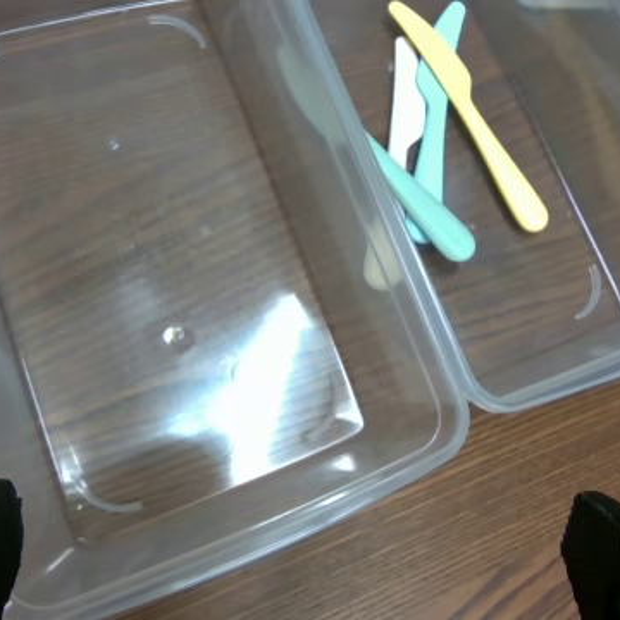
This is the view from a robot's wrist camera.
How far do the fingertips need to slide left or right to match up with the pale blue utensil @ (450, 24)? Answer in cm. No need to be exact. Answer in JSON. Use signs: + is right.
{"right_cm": 10}
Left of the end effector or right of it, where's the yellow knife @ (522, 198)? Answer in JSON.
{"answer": "right"}
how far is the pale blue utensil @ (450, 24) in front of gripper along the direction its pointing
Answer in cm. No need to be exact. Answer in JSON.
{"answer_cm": 34}
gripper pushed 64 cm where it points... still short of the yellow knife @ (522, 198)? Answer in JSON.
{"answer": false}
